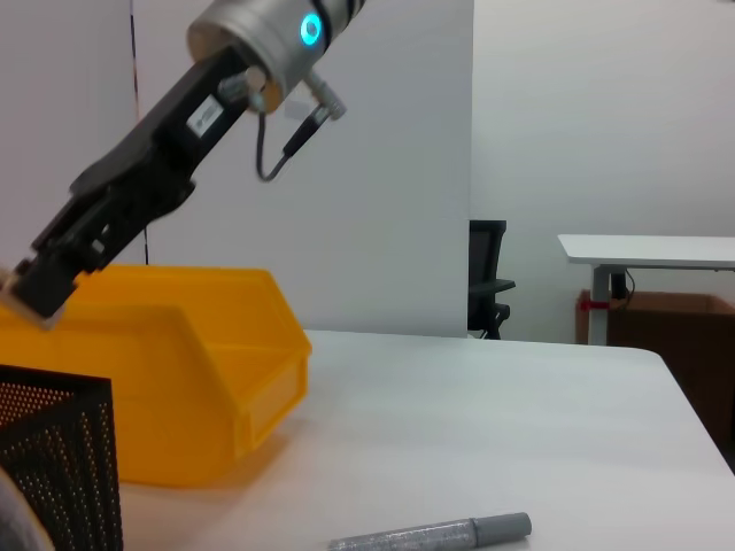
Prompt: Of the two, the surface at (x=696, y=278) and the surface at (x=440, y=476), which one is farther back?
Response: The surface at (x=696, y=278)

Prompt: Work out which of the surface at (x=603, y=514) and the surface at (x=508, y=61) is closer to the camera.
Response: The surface at (x=603, y=514)

Prompt: the depth at the surface at (x=580, y=218)? No need to be exact.
Response: Around 2707 millimeters

